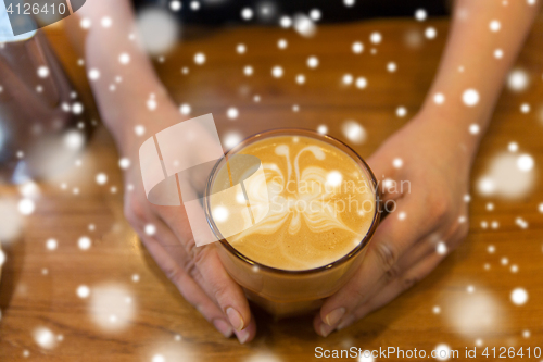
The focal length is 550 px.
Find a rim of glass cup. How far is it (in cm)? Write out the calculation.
Location: (308, 135)
Opposite edges: (204, 198), (378, 200)
Span in pixels = √((378 − 204)² + (200 − 198)²) = 174 px
True span ≈ 9.6 cm
Depth = focal length × true span ÷ span in pixels = 550 × 9.6 ÷ 174 = 30.3 cm
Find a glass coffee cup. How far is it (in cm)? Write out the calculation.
Location: (291, 281)
Opposite edges: (280, 315), (311, 130)
Span in pixels = √((311 − 280)² + (315 − 130)²) = 188 px
True span ≈ 9.3 cm
Depth = focal length × true span ÷ span in pixels = 550 × 9.3 ÷ 188 = 27.2 cm
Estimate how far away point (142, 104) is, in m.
0.38
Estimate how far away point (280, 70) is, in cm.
42.3
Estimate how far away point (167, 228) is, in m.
0.34
